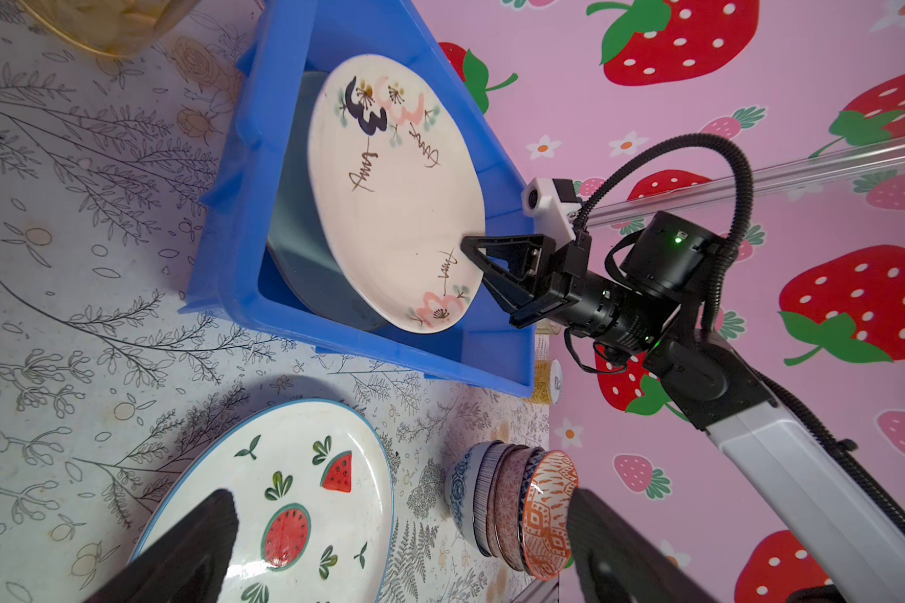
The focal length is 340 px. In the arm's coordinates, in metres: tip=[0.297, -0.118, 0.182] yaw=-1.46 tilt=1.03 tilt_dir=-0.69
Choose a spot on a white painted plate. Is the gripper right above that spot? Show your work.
White painted plate: at (393, 175)
Going straight down, the gripper lands at: (170, 439)
Gap right in the image ≈ 0.117 m
Gap up in the image ≈ 0.186 m
Image right, in the arm's axes = (cos(yaw), sin(yaw)) = (cos(-1.46), sin(-1.46)) = (0.111, -0.994)
Image up, in the arm's axes = (-sin(yaw), cos(yaw)) = (0.994, 0.111)
Move = gap right × image right + gap up × image up = 0.117 × (0.111, -0.994) + 0.186 × (0.994, 0.111) = (0.198, -0.096) m
New position = tip + move = (0.297, -0.118) + (0.198, -0.096) = (0.495, -0.214) m
Length of the move = √(0.198² + (-0.096)²) = 0.220 m
Lined up (within 0.02 m)? 0.220 ≥ 0.02, so no
